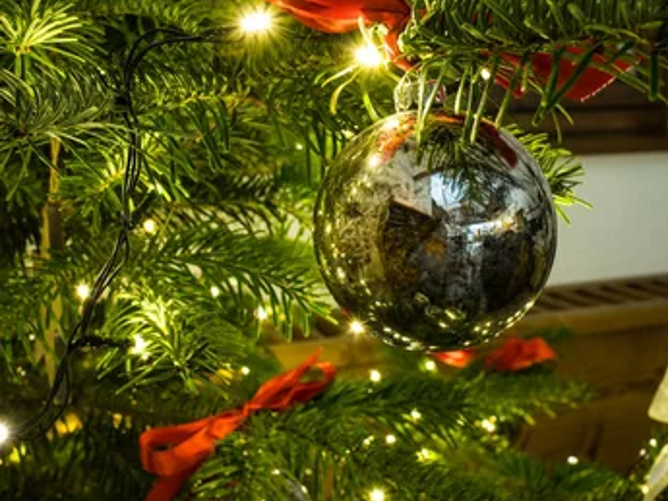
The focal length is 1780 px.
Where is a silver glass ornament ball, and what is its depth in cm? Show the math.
Position in the image: (434, 233)
Endpoints: (318, 196), (550, 269)
Size in pixels = √((550 − 318)² + (269 − 196)²) = 243 px
Actual size ≈ 8.4 cm
Depth = focal length × actual size ÷ size in pixels = 1780 × 8.4 ÷ 243 = 61.5 cm
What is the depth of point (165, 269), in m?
0.726
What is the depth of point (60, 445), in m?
0.850
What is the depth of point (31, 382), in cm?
85.6
